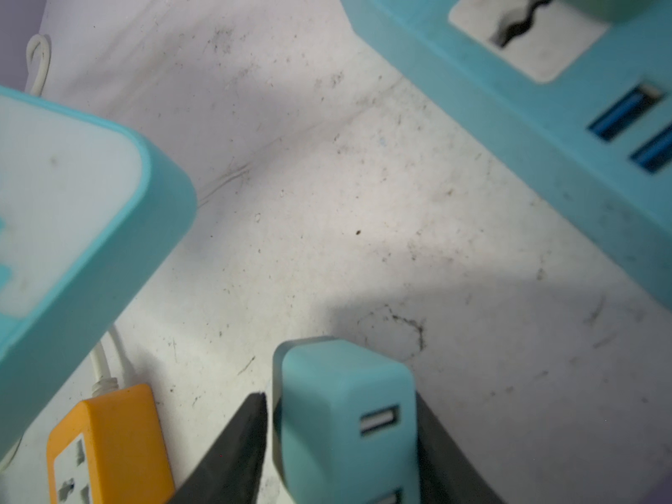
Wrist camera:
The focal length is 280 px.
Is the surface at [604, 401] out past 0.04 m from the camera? Yes.
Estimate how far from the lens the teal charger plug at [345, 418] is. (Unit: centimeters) 6.5 cm.
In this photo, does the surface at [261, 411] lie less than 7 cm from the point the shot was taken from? No.
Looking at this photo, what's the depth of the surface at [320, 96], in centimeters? 13.3 cm.
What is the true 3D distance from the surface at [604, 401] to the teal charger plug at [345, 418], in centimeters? 7.1 cm.
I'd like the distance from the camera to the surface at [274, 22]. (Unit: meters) 0.153 m.
